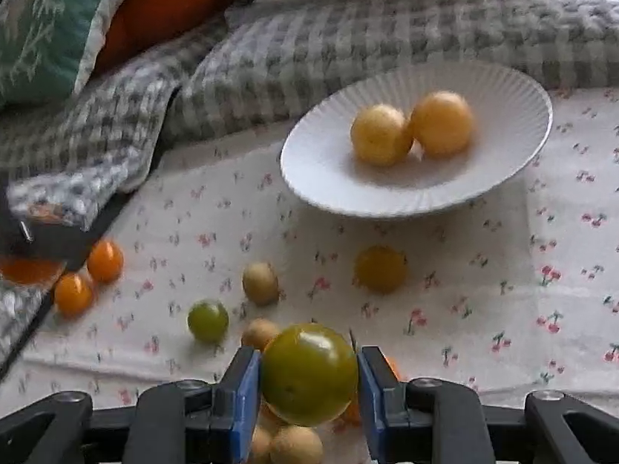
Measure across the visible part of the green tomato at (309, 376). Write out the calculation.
Actual size: about 2.7 cm
Edge pixels: (309, 323), (309, 427)
Size in pixels = 427 - 323 = 104 px
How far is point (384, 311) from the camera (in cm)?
34.0
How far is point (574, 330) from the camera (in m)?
0.28
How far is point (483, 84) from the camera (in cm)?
44.0
